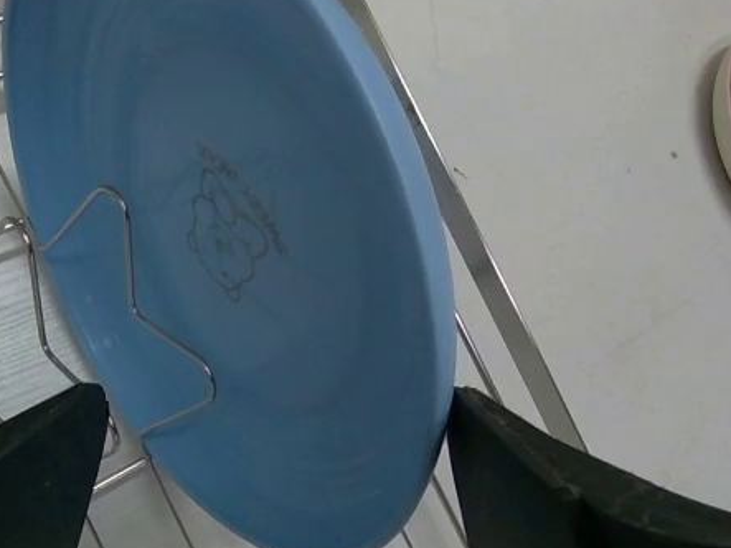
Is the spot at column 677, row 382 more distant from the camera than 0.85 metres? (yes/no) no
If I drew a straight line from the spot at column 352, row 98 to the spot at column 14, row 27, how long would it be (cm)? Estimated: 14.1 centimetres.
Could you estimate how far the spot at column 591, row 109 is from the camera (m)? Depth: 0.480 metres.
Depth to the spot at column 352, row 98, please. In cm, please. I'd estimate 11.9 centimetres.
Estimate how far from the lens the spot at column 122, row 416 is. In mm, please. About 265 millimetres.
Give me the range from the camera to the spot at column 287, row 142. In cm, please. 15.3 centimetres or so.
